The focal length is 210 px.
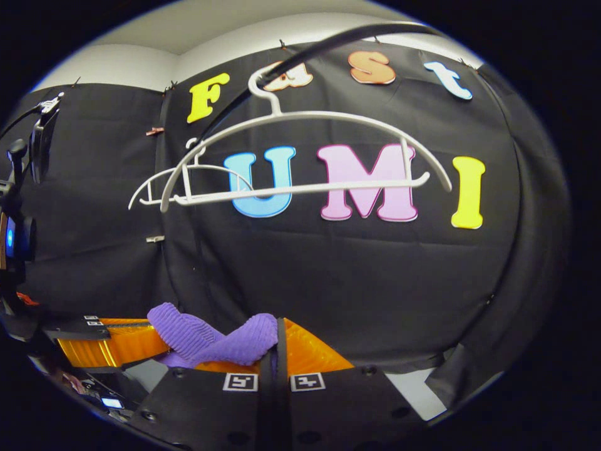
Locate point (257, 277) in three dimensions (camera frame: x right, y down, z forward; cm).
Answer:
(-19.3, 27.4, 87.9)

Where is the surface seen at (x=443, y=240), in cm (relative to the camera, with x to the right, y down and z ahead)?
(54.6, 5.9, 62.0)

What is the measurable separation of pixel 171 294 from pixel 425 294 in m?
1.457

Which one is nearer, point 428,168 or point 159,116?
point 428,168

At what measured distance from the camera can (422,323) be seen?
0.710 meters

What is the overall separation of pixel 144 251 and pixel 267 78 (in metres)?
1.180

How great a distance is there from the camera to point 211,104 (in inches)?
28.86

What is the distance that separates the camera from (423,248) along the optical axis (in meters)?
0.650

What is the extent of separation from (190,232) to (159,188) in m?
0.342

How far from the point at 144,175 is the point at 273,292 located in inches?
40.10

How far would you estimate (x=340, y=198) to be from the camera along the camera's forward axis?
70.2 centimetres

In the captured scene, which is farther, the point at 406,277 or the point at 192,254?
the point at 192,254

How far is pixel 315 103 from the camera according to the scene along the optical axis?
0.636 m

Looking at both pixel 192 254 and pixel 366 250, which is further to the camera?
pixel 192 254

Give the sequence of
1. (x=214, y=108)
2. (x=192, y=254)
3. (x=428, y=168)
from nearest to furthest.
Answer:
(x=428, y=168)
(x=214, y=108)
(x=192, y=254)

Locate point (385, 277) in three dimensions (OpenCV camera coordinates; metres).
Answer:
(0.337, 0.223, 0.715)

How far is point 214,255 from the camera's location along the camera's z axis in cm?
92.6

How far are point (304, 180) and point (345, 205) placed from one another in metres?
0.182

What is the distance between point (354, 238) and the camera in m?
0.719

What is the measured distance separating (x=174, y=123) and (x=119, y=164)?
416 millimetres

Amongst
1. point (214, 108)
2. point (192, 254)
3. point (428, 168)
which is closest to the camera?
point (428, 168)

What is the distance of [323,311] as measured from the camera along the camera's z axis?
822 mm

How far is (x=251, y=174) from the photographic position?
2.530 feet
